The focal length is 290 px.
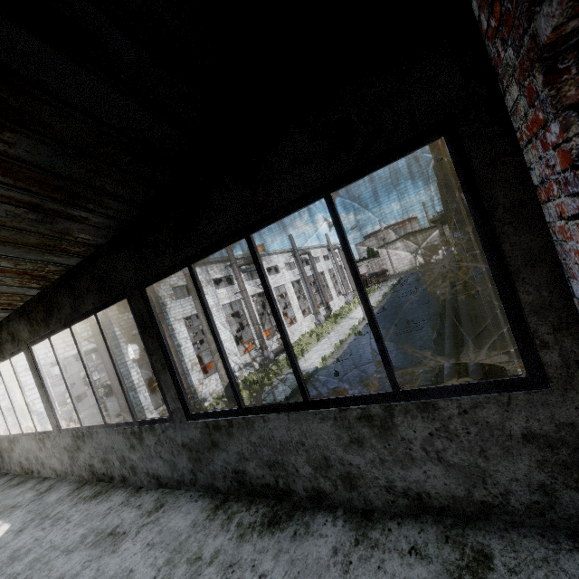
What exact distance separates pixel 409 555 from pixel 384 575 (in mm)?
188

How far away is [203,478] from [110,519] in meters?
1.23

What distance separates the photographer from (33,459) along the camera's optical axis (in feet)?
17.9

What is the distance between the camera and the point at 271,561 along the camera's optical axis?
80.3 inches

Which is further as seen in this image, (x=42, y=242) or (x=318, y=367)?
(x=318, y=367)

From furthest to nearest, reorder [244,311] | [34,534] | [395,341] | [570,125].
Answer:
[244,311] > [395,341] > [34,534] > [570,125]

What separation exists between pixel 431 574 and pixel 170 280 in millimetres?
23460

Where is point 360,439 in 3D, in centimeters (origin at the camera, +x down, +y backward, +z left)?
(109, -210, -52)

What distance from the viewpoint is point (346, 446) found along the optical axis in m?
2.17

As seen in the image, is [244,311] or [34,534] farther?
[244,311]

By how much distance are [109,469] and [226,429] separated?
2628 mm

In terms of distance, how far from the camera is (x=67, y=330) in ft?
52.7

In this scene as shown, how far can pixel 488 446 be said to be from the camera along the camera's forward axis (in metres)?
1.71

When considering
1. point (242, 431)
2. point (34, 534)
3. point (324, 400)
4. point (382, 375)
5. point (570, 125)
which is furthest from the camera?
point (382, 375)

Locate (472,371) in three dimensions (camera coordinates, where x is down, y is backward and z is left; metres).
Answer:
(2.99, -10.59, -6.70)

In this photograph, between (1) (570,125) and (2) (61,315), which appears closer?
(1) (570,125)

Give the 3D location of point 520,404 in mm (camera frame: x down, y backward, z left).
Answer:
(636, -1597, -1275)

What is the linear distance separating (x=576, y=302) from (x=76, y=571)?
14.2ft

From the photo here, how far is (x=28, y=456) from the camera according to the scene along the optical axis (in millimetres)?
5562

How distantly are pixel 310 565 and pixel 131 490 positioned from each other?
2.91 m

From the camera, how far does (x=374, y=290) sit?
5444cm

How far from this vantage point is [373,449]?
2.07 meters

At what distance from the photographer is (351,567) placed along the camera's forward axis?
1.80 m
